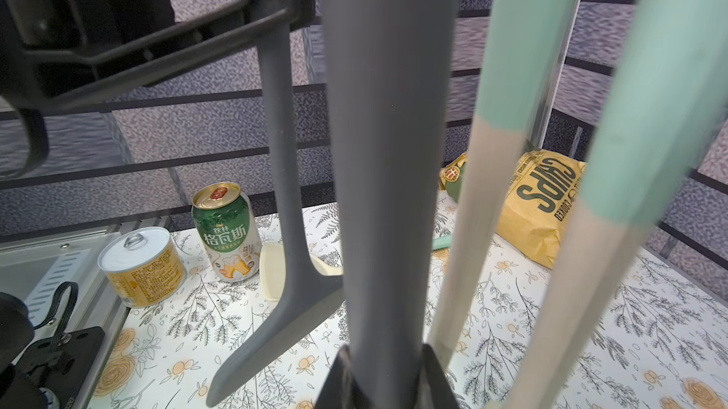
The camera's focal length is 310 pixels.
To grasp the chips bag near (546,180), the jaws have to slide right.
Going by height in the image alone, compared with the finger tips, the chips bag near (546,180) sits higher.
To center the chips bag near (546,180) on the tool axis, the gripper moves 239 millimeters right and 107 millimeters down.
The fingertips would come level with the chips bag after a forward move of 347 millimeters.
